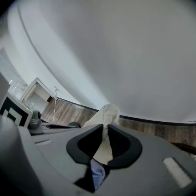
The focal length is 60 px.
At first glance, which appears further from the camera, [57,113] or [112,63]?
[57,113]

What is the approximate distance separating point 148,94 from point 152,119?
0.281 metres

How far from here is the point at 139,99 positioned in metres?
0.221

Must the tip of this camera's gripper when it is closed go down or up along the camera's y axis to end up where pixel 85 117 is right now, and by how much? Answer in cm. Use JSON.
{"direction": "down", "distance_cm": 18.5}

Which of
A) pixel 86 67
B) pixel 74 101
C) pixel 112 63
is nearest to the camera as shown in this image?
pixel 112 63

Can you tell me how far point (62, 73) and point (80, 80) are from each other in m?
0.148

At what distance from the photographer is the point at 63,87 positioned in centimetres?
54.5

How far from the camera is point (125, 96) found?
24.8cm

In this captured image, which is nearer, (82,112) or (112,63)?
(112,63)

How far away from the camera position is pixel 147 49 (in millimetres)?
78

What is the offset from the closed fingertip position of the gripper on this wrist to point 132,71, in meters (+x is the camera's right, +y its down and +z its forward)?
(0.093, -0.131, 0.039)

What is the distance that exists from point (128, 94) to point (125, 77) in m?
0.085

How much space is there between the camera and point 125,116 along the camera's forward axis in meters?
0.426

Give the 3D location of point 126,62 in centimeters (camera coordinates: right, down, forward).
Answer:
(8.0, -10.1, 13.5)

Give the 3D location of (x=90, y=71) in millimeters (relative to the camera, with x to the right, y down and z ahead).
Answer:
(-35, -111, 229)

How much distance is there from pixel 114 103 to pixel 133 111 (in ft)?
0.454

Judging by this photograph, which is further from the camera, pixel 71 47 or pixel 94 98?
pixel 94 98

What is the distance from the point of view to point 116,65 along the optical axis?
15.8 centimetres

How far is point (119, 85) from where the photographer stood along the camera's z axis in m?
0.214

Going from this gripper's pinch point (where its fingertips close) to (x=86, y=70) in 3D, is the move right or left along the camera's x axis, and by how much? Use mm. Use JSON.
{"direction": "left", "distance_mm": 62}

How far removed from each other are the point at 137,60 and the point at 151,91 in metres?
0.131

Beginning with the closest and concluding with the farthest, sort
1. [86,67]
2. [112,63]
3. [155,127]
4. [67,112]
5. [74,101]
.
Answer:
[112,63]
[86,67]
[155,127]
[74,101]
[67,112]

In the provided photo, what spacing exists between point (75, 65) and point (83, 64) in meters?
0.052

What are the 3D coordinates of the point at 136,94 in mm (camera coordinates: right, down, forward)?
(157, -16, 206)

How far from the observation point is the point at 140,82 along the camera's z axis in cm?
15.8

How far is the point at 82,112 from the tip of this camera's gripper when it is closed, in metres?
0.693

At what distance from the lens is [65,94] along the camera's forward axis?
711mm
